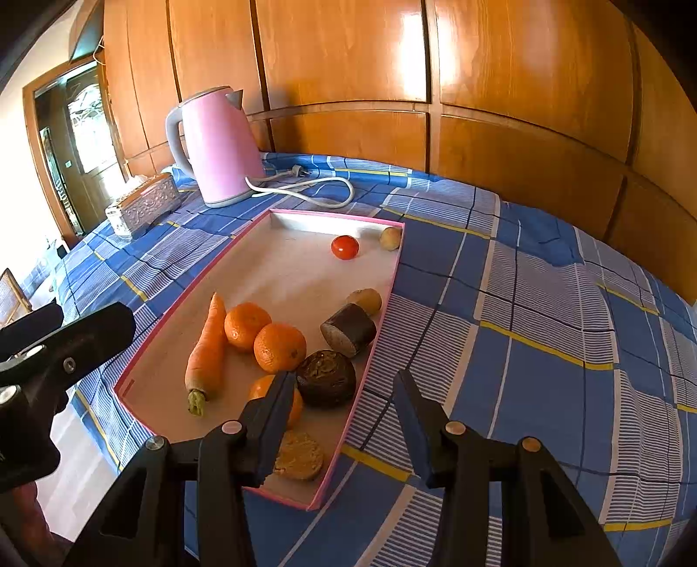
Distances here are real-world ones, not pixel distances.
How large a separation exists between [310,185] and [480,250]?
34.4cm

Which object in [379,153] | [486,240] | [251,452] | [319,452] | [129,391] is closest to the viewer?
[251,452]

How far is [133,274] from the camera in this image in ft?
1.11

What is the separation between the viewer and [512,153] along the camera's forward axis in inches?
13.30

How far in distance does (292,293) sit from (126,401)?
0.19 m

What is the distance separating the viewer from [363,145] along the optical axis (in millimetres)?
471

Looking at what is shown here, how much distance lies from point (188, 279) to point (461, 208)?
1.296 ft

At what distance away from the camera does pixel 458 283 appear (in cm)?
26.8

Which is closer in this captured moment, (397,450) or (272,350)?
(397,450)

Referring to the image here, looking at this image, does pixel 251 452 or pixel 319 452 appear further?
pixel 319 452

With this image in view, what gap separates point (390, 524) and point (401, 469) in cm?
3.8

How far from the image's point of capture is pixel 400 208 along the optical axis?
0.38 m

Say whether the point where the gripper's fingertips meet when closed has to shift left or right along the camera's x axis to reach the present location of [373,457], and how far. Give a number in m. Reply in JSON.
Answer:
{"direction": "right", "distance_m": 0.019}

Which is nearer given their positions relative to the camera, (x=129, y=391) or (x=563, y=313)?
(x=129, y=391)

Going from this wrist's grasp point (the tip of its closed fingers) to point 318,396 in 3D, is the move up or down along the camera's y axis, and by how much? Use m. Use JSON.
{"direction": "down", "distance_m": 0.024}

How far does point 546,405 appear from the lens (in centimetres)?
16.0

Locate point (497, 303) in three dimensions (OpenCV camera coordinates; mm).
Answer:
(161, -1, 245)

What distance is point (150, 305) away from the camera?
0.27 metres

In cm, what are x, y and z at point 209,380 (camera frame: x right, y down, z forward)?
(-9.6, 5.4, 17.0)

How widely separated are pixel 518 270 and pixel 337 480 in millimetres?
295

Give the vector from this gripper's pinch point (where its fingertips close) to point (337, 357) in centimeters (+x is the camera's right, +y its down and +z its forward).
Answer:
(-0.4, 0.1, 5.5)

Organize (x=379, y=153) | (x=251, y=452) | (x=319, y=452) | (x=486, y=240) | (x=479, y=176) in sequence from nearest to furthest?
(x=251, y=452) < (x=319, y=452) < (x=486, y=240) < (x=479, y=176) < (x=379, y=153)

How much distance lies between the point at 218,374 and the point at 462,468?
0.18 meters

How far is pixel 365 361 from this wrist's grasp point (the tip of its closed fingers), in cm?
7.6

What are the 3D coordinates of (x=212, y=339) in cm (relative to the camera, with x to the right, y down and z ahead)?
(-10.6, 2.8, 19.9)

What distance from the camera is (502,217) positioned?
0.33m

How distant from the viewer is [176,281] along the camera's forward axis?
303 mm
